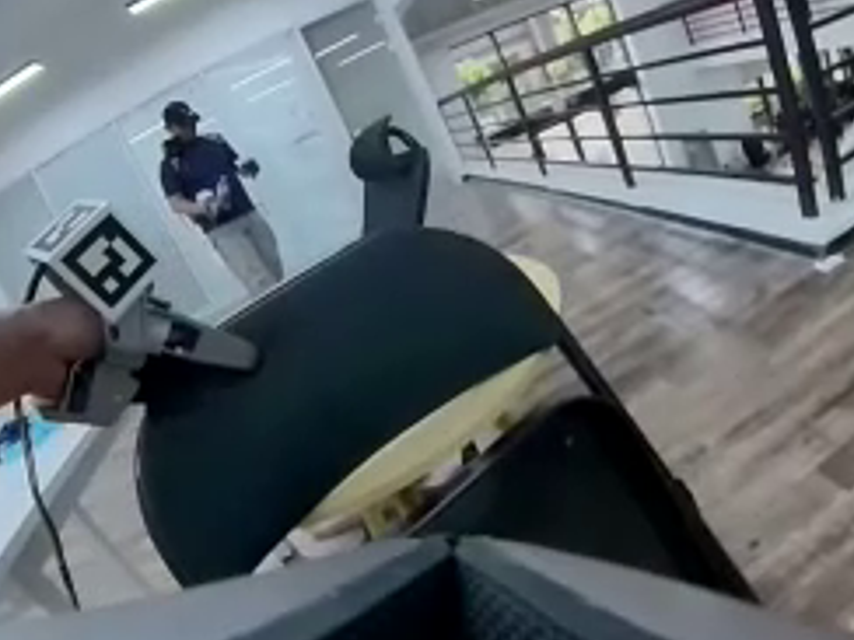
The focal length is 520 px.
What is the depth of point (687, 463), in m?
1.198
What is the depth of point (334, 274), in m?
0.526
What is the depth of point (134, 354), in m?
0.362
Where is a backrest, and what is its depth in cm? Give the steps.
Position in the image: (397, 323)
Opposite edges: (143, 509), (498, 253)
Size in pixels = √((498 − 143)² + (509 − 253)²) = 438 px
Real size ≈ 42.5 cm
Depth = focal length × real size / size in pixels = 520 × 42.5 / 438 = 50.5 cm
